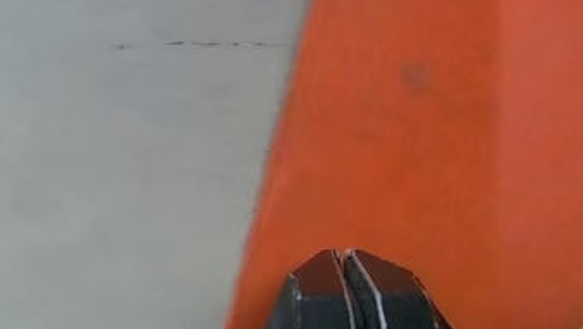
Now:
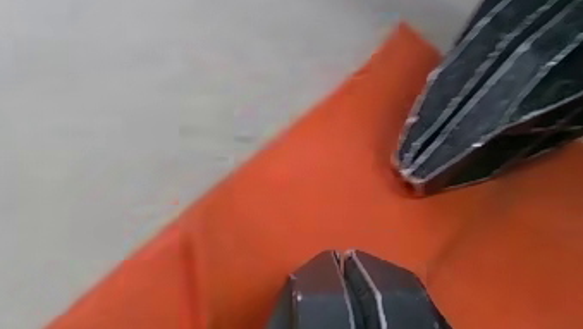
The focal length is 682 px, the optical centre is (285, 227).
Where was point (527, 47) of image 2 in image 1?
moved
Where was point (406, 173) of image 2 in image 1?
moved
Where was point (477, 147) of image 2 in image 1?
moved
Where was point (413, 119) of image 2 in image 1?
moved
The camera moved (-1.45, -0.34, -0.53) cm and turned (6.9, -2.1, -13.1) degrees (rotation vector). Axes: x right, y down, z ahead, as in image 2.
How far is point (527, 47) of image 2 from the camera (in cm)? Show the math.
Same point in image 1: it moved, so can't triangulate
Estimated depth ≈ 12.0 cm
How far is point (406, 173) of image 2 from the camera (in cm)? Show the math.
Same point in image 1: it moved, so can't triangulate
Estimated depth ≈ 12.4 cm
